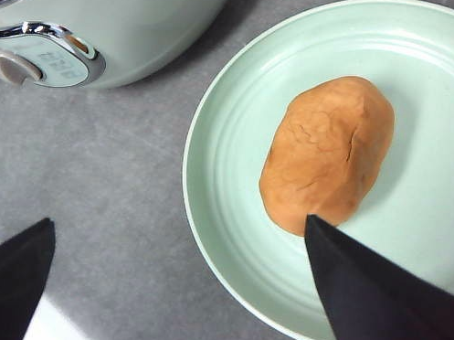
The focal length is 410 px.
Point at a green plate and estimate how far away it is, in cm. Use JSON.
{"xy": [405, 45], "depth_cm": 25.2}
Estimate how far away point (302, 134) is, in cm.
21.4
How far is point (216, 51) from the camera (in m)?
0.329
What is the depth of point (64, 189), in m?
0.357
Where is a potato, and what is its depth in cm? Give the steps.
Location: (332, 141)
Opposite edges: (295, 233), (356, 77)
Apparent span = √((356 − 295)² + (233 − 77)²) = 168 px
Actual span ≈ 8.9 cm
Depth = focal length × actual span / apparent span = 410 × 8.9 / 168 = 21.7 cm
